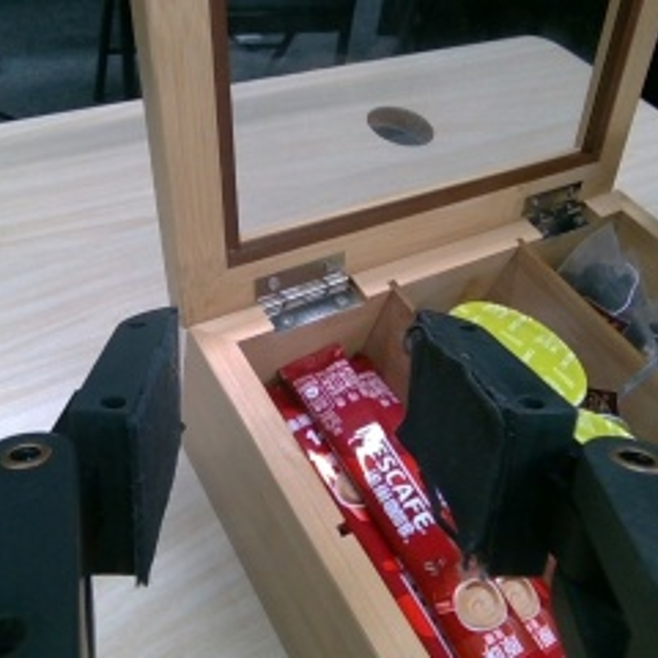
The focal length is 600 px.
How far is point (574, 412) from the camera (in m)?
0.073
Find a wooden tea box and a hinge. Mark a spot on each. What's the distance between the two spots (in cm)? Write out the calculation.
Wooden tea box: at (360, 182), depth ≈ 22.2 cm
Hinge: at (305, 294), depth ≈ 21.5 cm
Difference in the image plane ≈ 4.7 cm
Depth difference = 22.2 − 21.5 = 0.7 cm
Straight-line distance = √(difference in the image plane² + depth difference²) = √(4.7² + 0.7²) = 4.8 cm
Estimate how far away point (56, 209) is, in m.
0.329
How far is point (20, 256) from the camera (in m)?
0.305
